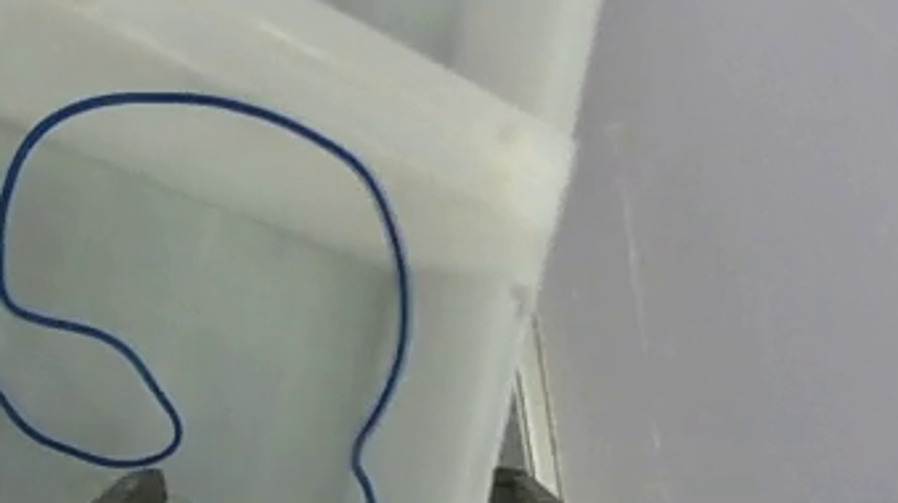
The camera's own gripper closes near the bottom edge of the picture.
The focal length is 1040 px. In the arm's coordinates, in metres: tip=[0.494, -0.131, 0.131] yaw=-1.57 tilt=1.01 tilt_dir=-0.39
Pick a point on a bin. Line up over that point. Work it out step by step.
Bin: pixel (531, 186)
Spot straight below the gripper: (83, 459)
Error right in the picture ≈ 0.069 m
Error up in the picture ≈ 0.057 m
Picture right, in the arm's axes = (cos(yaw), sin(yaw)) = (cos(-1.57), sin(-1.57)) = (0.001, -1.000)
Picture up, in the arm's axes = (-sin(yaw), cos(yaw)) = (1.000, 0.001)
Move = error right × picture right + error up × picture up = 0.069 × (0.001, -1.000) + 0.057 × (1.000, 0.001) = (0.057, -0.069) m
Goal = tip + move = (0.494, -0.131) + (0.057, -0.069) = (0.551, -0.200) m
Length of the move = √(0.057² + (-0.069)²) = 0.089 m
Lined up before the move (within 0.02 m)? 0.089 ≥ 0.02, so no
